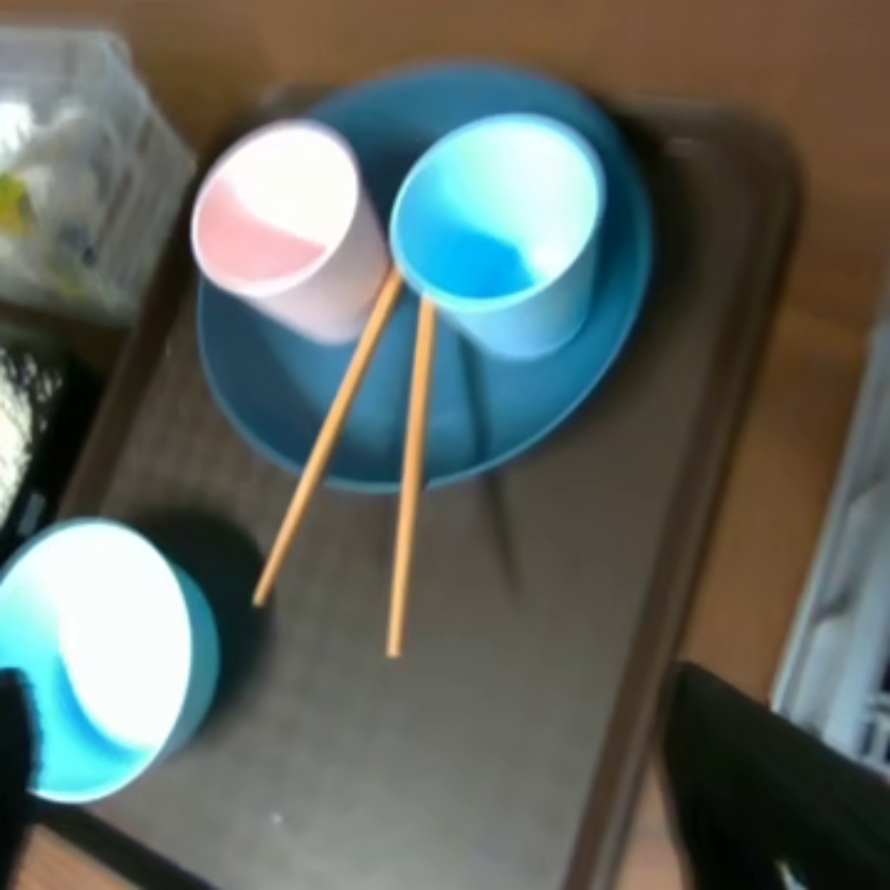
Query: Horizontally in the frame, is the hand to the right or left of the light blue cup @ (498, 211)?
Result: Left.
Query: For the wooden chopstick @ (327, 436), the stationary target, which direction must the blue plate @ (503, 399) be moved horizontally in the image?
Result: Left.
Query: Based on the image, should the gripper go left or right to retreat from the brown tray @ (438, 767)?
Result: Left.
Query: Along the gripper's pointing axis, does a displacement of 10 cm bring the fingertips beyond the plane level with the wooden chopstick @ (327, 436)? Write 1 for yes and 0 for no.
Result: 0
